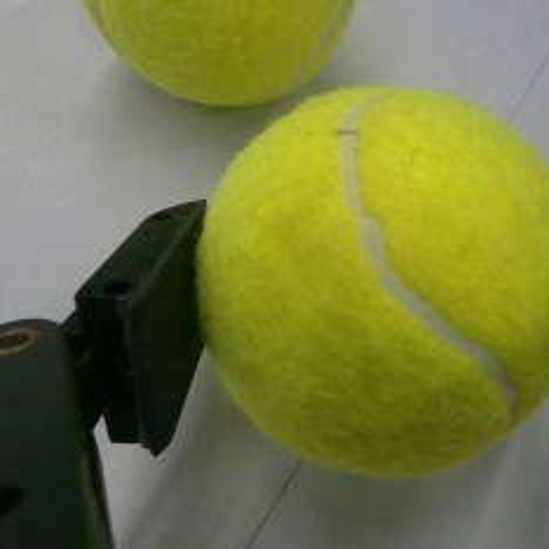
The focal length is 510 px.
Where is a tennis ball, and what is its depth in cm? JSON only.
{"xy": [390, 261], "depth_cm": 7.1}
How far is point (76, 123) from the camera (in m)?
0.136
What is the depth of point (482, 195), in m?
0.075
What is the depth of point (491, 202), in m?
0.075
